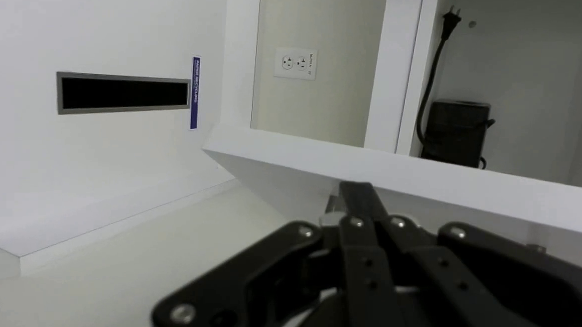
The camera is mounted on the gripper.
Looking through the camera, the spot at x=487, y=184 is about 0.16 m away.
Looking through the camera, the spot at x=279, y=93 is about 0.94 m away.
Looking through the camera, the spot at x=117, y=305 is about 0.46 m away.
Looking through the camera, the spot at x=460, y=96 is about 0.71 m away.
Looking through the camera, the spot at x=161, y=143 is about 0.85 m away.
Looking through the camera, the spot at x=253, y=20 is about 0.92 m away.
